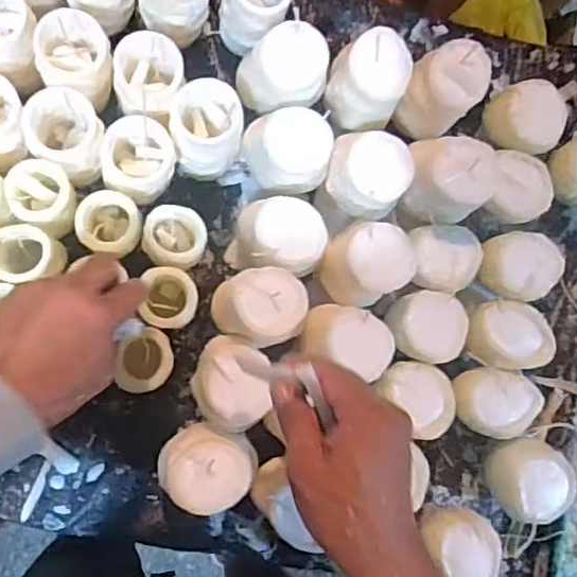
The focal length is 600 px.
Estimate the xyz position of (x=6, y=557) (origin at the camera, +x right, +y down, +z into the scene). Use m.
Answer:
(-0.542, 0.517, 1.138)

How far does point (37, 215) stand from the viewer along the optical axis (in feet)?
1.577

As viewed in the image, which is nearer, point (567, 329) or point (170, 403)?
point (170, 403)

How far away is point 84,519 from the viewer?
55.9 centimetres

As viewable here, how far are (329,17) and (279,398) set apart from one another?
0.433 metres

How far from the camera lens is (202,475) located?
1.585 ft

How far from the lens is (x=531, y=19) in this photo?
41.21 inches

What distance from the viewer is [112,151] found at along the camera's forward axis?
20.38 inches

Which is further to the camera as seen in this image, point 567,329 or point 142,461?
point 567,329

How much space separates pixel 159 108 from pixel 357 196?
191mm

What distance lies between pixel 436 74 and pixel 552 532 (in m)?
0.464

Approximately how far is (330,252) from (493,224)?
0.670 feet

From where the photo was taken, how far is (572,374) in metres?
0.648

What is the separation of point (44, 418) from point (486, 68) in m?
0.464

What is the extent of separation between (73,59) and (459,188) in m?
0.355

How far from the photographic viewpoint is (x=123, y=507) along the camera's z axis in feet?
1.865

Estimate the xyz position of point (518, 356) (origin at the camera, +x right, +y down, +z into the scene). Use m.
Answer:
(0.215, 0.064, 0.579)

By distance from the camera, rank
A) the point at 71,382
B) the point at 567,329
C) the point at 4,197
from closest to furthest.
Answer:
the point at 71,382 < the point at 4,197 < the point at 567,329

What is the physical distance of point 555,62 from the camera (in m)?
0.668

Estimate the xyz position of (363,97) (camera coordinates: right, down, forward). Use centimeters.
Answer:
(6.8, -17.5, 54.8)

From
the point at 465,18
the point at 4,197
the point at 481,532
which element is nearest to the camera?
the point at 4,197

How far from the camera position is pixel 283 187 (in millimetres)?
568
